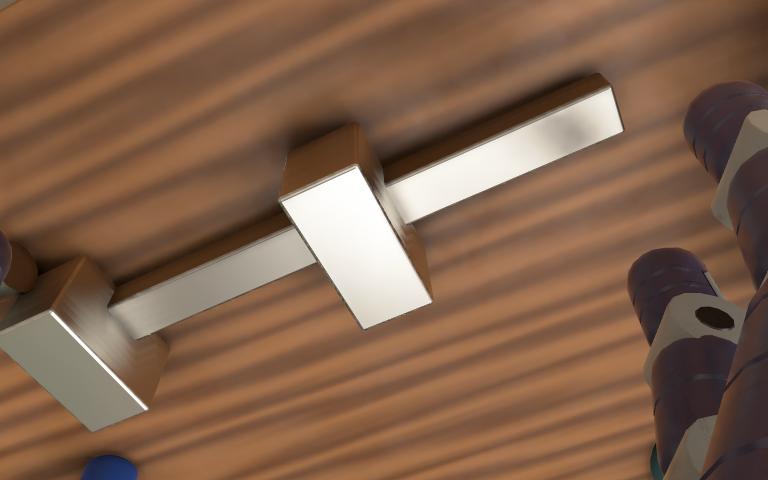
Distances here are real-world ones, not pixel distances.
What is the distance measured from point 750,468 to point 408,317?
0.899 feet

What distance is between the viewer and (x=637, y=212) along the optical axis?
31.3 cm

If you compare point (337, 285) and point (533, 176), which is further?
point (533, 176)

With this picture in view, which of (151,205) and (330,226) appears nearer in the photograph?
(330,226)

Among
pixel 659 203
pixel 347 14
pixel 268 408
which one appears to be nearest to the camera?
pixel 347 14

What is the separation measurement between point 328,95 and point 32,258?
0.547 feet

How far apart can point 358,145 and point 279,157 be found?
0.05 m

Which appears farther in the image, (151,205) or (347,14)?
(151,205)

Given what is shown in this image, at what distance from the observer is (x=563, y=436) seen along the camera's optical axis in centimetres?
39.7

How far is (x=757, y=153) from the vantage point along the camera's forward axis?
0.15 m

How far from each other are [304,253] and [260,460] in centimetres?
17.0

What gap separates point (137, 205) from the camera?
299mm

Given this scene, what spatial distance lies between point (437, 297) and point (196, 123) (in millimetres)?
147

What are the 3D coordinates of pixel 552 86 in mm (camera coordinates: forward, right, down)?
(277, 73, -66)

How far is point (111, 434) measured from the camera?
38.0cm

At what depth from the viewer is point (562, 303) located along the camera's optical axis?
1.119 feet

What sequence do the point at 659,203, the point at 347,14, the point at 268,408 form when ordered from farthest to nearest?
the point at 268,408 > the point at 659,203 > the point at 347,14

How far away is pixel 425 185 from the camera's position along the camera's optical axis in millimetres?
280

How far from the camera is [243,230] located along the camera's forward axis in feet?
1.01

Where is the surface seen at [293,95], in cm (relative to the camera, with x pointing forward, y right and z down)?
(27.4, -3.9, -6.2)

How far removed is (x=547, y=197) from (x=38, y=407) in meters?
0.30

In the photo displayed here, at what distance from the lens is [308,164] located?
0.866 ft

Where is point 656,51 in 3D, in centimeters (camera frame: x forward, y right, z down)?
(27.1, 11.5, -7.9)
